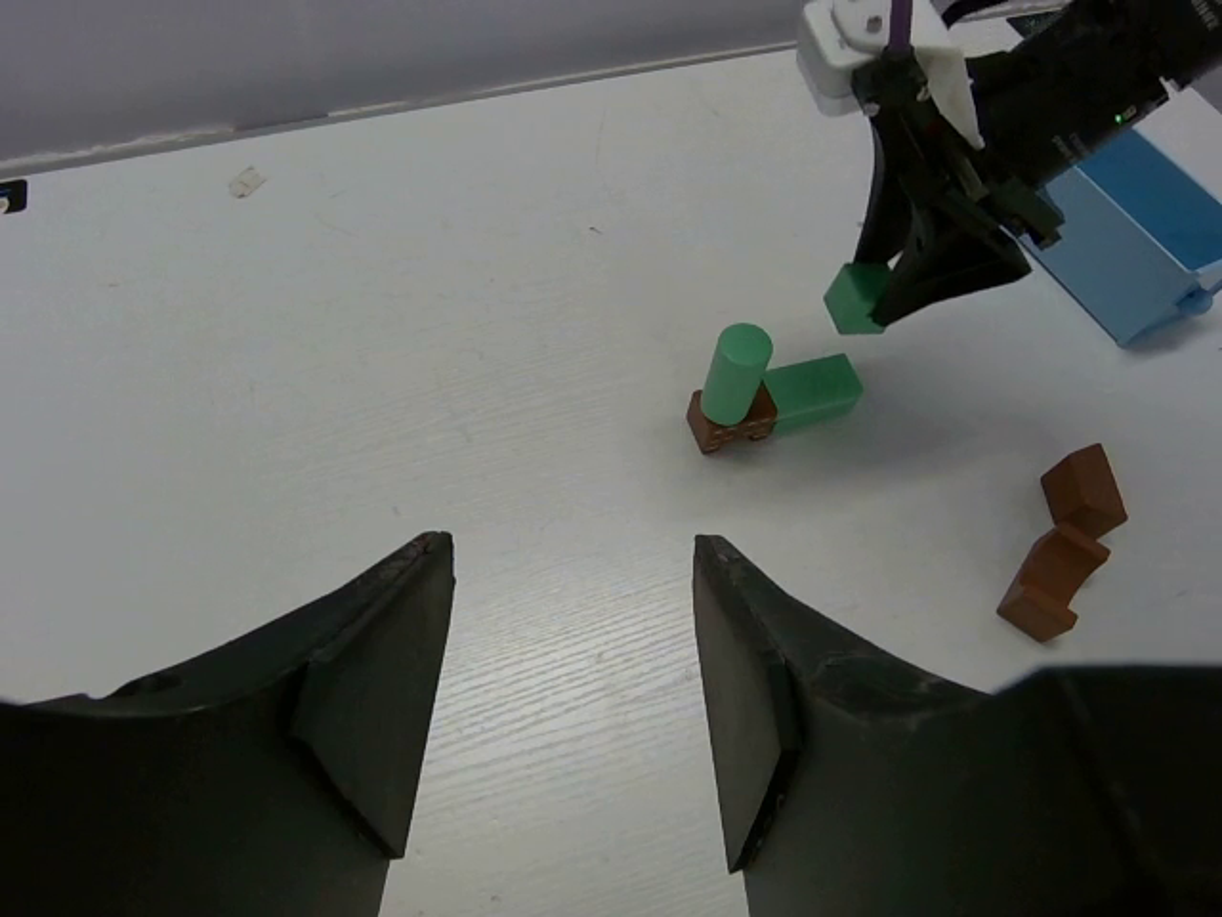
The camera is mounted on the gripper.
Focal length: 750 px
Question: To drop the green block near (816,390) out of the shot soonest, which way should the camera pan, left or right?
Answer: left

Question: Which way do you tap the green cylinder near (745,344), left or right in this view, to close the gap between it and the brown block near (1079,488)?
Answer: right

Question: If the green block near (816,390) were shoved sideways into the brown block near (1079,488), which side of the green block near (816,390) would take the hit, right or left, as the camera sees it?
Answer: right

